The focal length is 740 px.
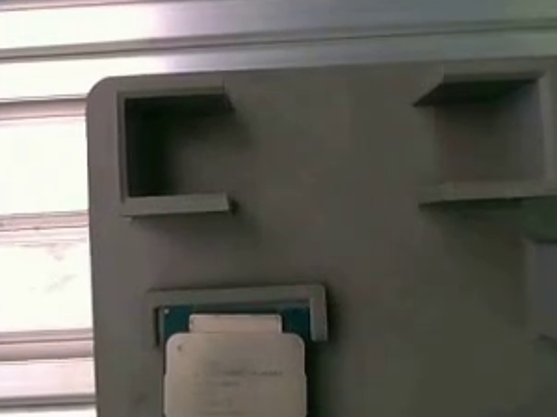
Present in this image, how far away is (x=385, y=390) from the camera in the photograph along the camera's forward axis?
0.245 metres

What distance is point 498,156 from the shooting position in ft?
0.792

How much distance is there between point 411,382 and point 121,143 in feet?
0.399

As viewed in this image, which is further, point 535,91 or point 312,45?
point 312,45

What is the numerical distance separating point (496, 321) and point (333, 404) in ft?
0.196

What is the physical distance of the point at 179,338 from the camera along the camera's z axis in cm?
22.7

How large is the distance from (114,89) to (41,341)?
0.317 feet

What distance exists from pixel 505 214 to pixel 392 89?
0.181ft

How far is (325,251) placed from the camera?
0.803 ft

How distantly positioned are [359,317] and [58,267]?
0.102 metres

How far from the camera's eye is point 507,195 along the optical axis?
0.208m

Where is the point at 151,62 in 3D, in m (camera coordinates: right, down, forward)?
(-0.044, -0.051, 0.250)

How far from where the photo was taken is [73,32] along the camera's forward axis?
0.816 feet

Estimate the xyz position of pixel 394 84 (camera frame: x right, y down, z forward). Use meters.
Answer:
(0.038, -0.041, 0.246)

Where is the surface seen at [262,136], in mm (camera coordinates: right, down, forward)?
(-5, -24, 245)

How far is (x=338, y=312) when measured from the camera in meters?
0.245

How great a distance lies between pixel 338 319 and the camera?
24.4cm

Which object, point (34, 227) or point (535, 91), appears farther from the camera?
point (34, 227)

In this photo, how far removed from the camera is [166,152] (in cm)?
24.3

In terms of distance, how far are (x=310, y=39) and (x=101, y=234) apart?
97 mm
